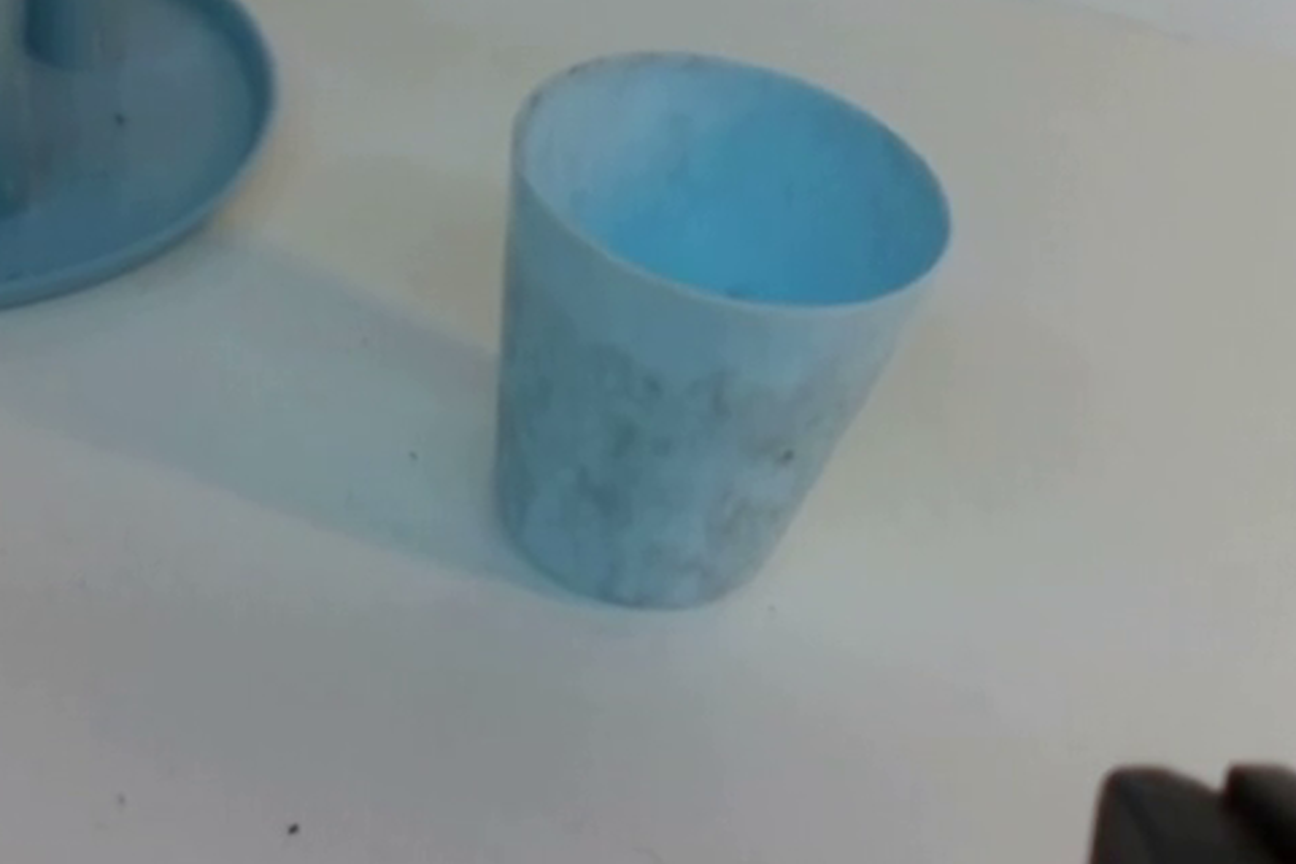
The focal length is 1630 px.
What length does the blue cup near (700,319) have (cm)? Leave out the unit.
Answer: 10.6
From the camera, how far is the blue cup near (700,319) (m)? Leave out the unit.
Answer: 0.263
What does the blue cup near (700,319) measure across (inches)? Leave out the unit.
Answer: 2.7
